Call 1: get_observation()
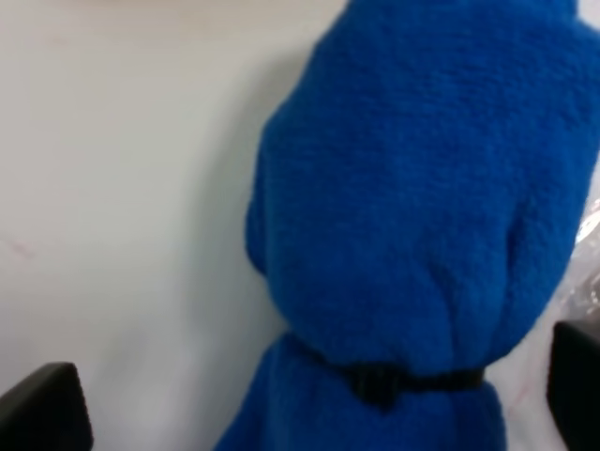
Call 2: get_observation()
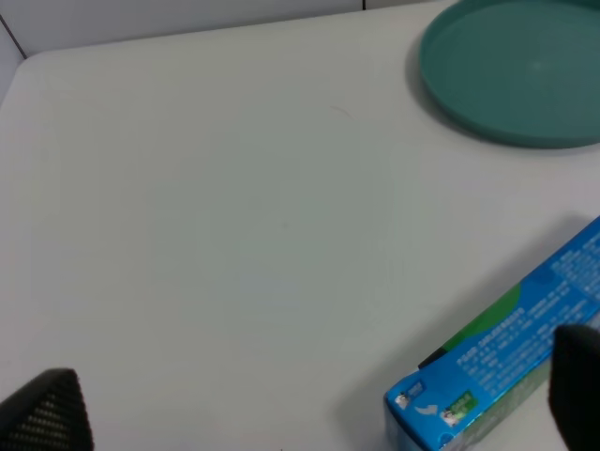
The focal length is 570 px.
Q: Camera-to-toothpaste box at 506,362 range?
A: Approx. 326 mm
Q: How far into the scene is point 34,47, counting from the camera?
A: Approx. 681 mm
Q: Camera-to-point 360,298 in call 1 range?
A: Approx. 111 mm
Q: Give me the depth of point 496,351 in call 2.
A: Approx. 330 mm
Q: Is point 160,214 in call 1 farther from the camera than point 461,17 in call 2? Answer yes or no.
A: No
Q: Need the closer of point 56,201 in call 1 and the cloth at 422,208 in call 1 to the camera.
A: The cloth at 422,208 in call 1
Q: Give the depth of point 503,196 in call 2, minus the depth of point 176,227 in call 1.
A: 313 mm
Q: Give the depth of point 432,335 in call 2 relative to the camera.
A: Approx. 398 mm
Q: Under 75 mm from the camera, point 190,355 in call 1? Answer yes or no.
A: No
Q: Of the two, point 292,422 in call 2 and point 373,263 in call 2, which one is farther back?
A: Point 373,263 in call 2
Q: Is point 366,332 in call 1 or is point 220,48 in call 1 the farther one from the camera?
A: Point 220,48 in call 1
